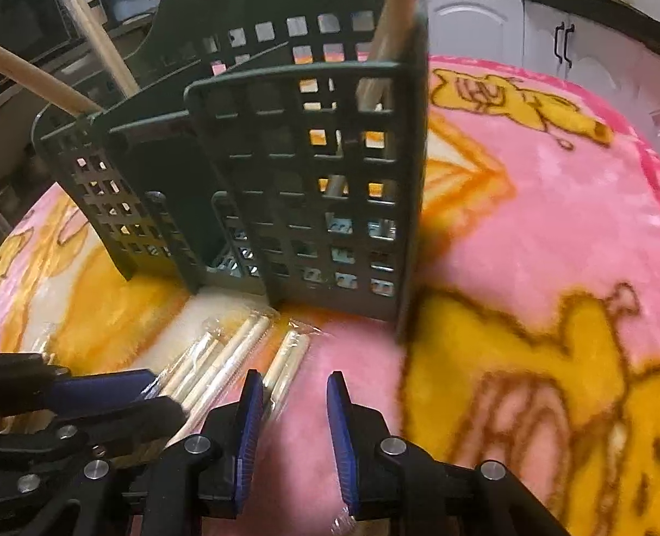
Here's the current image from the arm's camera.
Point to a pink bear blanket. column 541, row 242
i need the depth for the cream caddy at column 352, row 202 not found
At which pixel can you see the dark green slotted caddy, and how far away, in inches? column 313, row 171, 3.8 inches
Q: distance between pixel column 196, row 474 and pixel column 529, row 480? 4.6 inches
